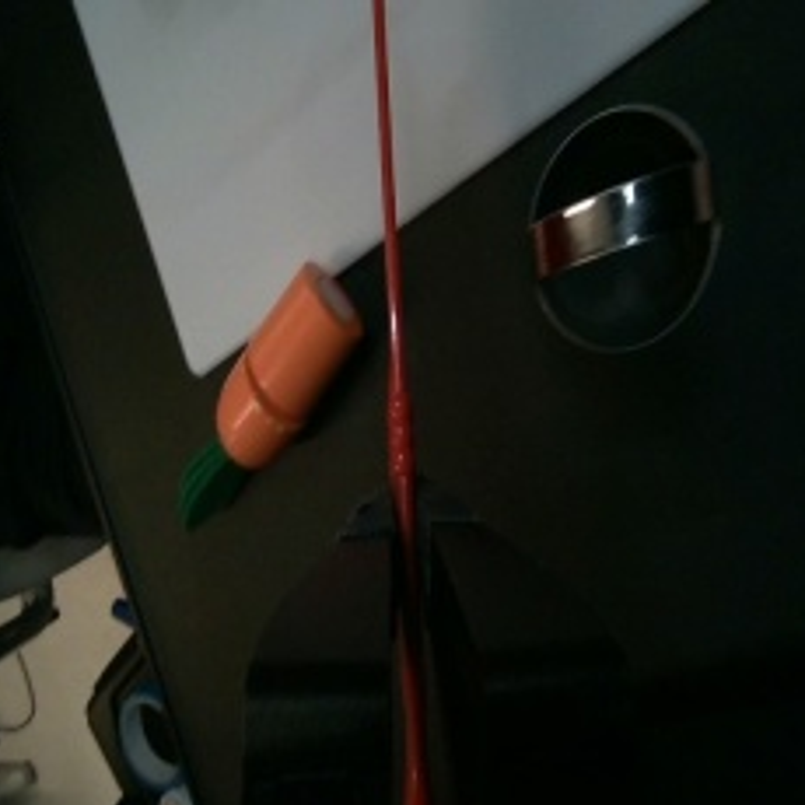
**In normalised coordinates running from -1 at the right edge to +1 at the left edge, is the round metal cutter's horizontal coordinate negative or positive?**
Negative

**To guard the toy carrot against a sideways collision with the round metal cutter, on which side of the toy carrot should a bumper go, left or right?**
Right

